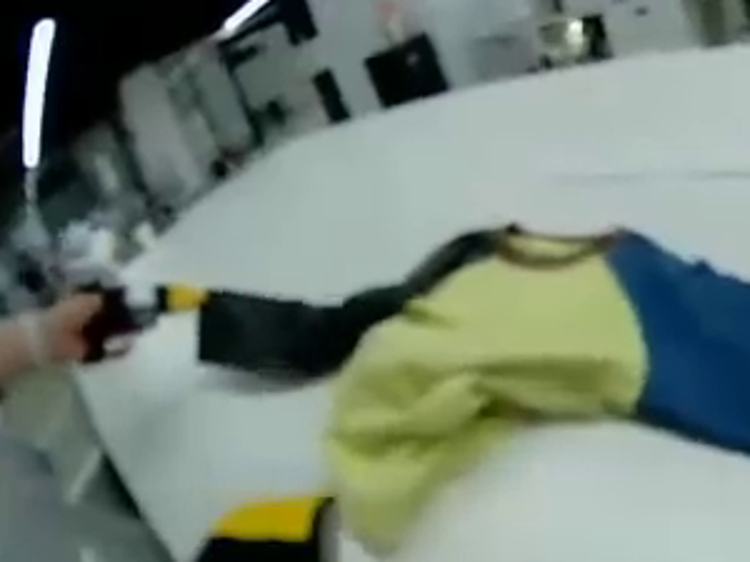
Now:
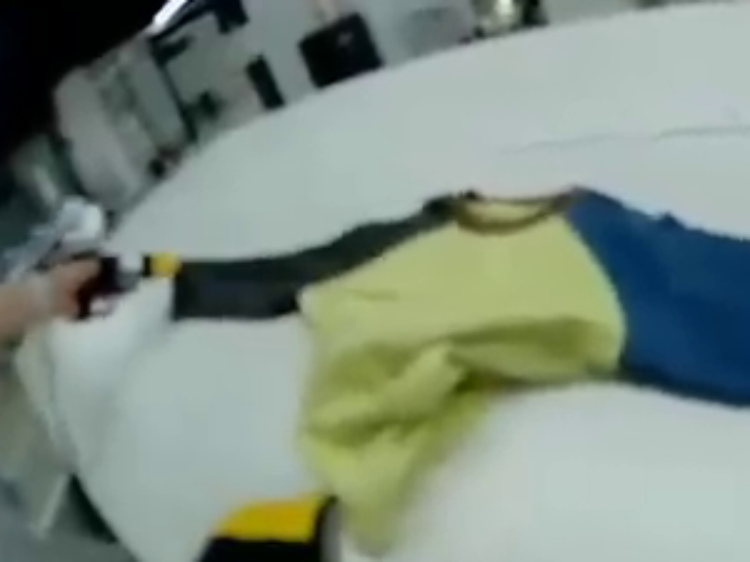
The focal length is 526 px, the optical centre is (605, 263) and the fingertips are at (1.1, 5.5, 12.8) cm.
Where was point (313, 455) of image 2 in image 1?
[334, 458]
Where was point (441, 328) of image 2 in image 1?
[472, 358]
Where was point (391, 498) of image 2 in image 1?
[402, 508]
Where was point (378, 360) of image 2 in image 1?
[409, 380]
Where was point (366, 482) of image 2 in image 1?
[378, 489]
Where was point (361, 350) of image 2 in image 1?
[394, 369]
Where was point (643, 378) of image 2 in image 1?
[662, 421]
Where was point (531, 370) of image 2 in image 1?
[550, 403]
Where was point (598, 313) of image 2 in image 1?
[625, 354]
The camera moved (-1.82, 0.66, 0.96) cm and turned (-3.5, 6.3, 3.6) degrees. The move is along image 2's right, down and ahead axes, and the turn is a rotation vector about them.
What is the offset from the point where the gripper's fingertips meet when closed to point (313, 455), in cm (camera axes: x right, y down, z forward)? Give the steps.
Match in image 1: (334, 458)
Lens distortion: too large to triangulate
Estimated depth ≈ 24.6 cm
Right of the camera ≈ -16.2 cm
Down from the camera ≈ 10.7 cm
Offset = (right, down, depth) − fingertips = (-16.2, 10.7, 24.6) − (1.1, 5.5, 12.8) = (-17.3, 5.2, 11.8) cm
Between the fingers? no
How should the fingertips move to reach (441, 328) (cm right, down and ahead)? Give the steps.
Match in image 1: (472, 358)
Lens distortion: too large to triangulate
Estimated depth ≈ 30.3 cm
Right of the camera ≈ -9.8 cm
Down from the camera ≈ 3.9 cm
Offset = (right, down, depth) − fingertips = (-9.8, 3.9, 30.3) − (1.1, 5.5, 12.8) = (-10.9, -1.6, 17.5) cm
Between the fingers? no
